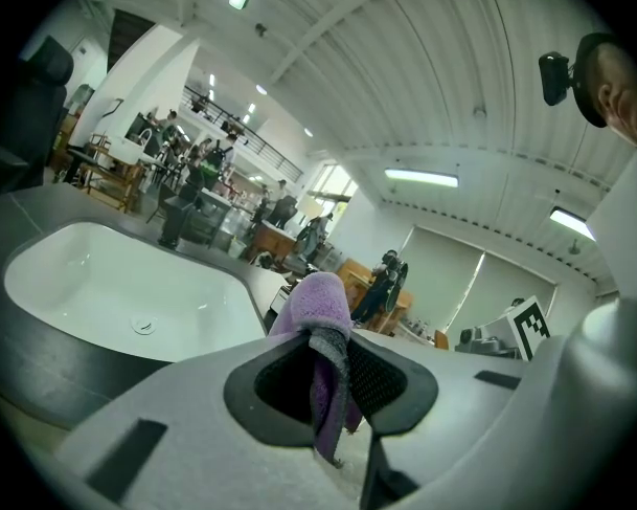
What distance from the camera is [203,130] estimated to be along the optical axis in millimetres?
4741

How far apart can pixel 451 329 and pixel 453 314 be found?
30.9 cm

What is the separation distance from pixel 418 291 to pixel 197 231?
14.650 feet

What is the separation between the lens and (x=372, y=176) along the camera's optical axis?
3466 mm

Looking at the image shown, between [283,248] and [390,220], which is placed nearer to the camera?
[283,248]

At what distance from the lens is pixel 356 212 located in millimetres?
4871

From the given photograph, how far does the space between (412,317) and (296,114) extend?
15.464 ft

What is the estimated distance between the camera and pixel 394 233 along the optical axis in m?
3.936

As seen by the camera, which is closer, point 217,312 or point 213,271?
point 217,312

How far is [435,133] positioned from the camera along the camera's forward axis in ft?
4.759

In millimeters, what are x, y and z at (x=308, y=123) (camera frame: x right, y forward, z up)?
(-203, 2366, 2382)

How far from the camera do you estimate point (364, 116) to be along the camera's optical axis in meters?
1.890

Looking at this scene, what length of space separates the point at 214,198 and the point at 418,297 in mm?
4338

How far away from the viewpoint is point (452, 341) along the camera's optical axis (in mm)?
2409

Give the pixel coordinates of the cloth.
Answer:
(316, 312)

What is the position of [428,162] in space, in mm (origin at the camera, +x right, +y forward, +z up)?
(1753, 2008, 1475)

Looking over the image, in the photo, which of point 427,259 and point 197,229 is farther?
point 427,259

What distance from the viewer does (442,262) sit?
3.046 metres
